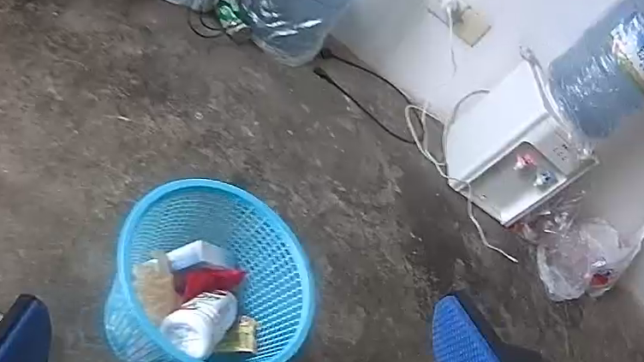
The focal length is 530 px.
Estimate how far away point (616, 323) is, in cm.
153.8
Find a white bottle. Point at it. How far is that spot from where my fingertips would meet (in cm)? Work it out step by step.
Where the fingertips would meet: at (244, 297), depth ~ 13.1 cm
White bottle: at (195, 328), depth ~ 58.7 cm
Forward = object depth - fingertip depth = 58.7 - 13.1 = 45.6 cm
Right of the fingertips ~ -5.7 cm
Down from the fingertips ~ 16.0 cm
Straight-line distance = sqrt(forward**2 + right**2 + down**2) = sqrt(45.6**2 + (-5.7)**2 + 16.0**2) = 48.7 cm
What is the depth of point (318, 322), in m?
0.906
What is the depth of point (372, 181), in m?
1.224
